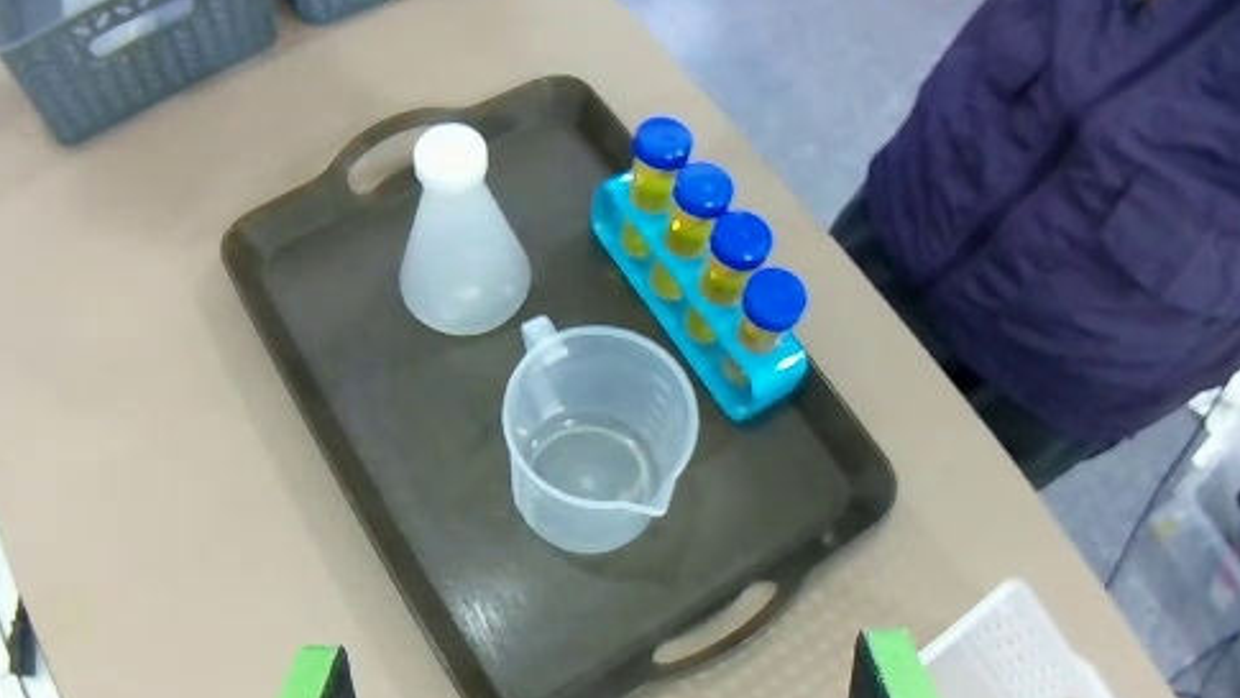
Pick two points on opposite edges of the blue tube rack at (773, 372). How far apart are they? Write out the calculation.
Physical size ≈ 17.4 cm
Edge pixels: (615, 178), (778, 400)
Size in the image = √((778 - 615)² + (400 - 178)²) = 275 px
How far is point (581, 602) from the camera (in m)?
0.525
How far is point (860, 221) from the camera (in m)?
0.817
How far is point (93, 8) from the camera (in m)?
0.540
